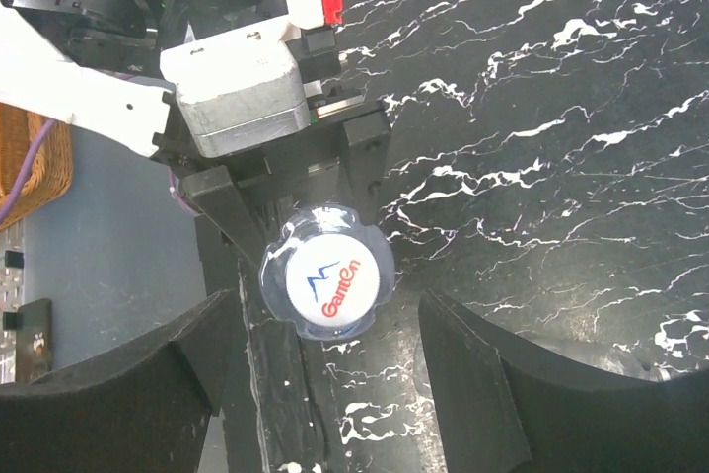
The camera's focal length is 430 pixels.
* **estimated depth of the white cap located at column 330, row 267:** 14.1 cm.
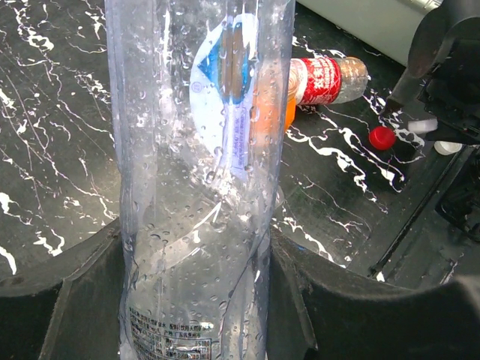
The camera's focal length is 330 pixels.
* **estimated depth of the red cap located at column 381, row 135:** 44.0 cm.
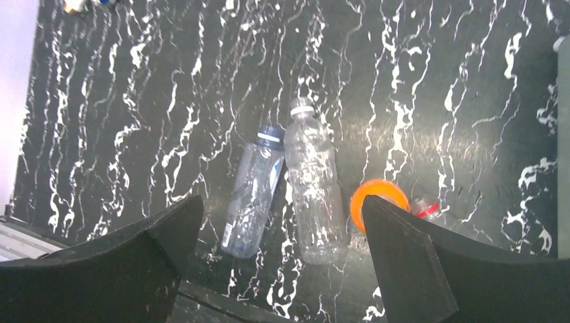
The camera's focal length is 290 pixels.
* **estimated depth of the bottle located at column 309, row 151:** 38.1 cm.
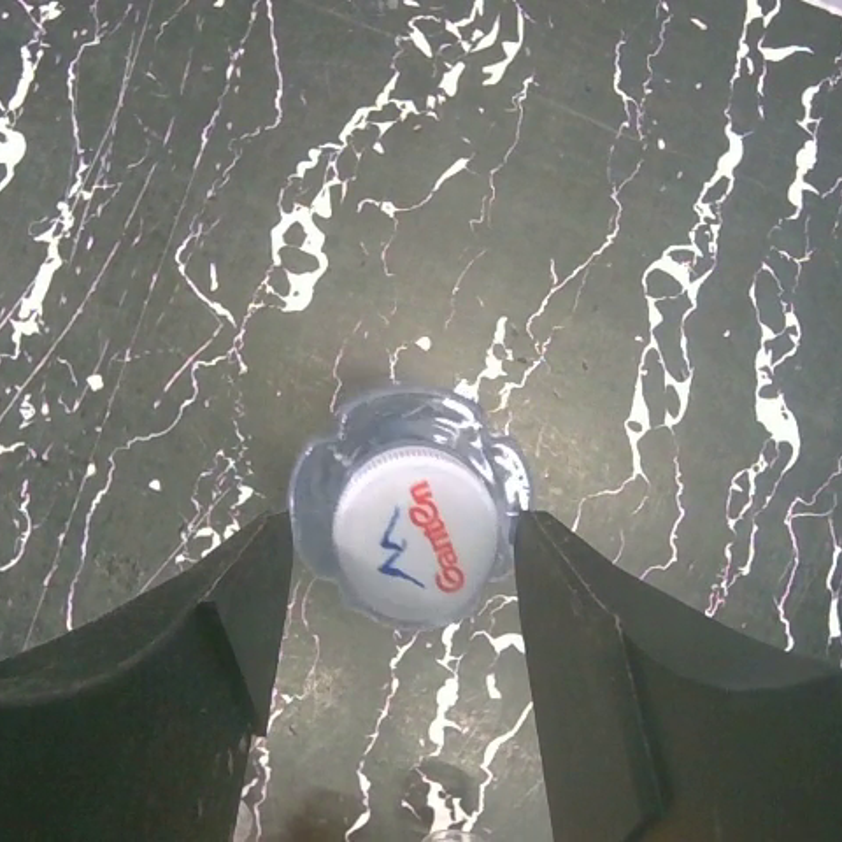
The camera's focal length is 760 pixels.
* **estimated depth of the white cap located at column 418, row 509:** 13.4 cm.
